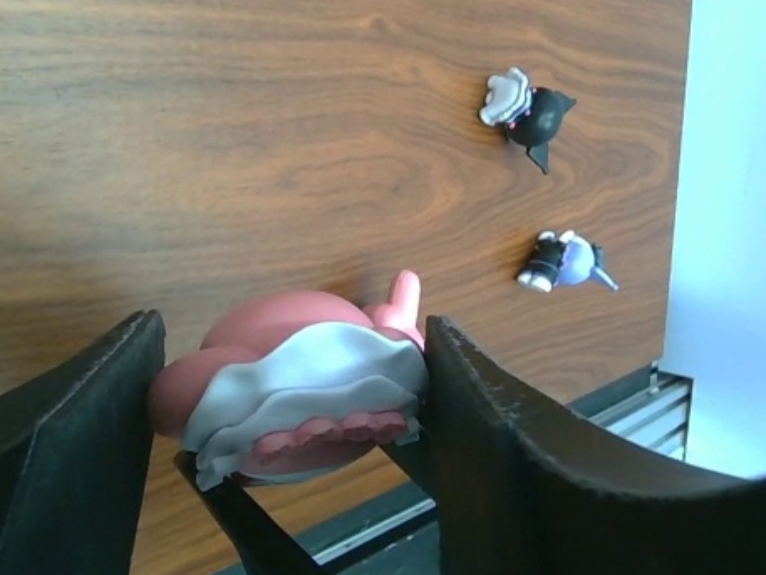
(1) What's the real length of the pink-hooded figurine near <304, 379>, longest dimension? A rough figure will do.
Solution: about 5 centimeters
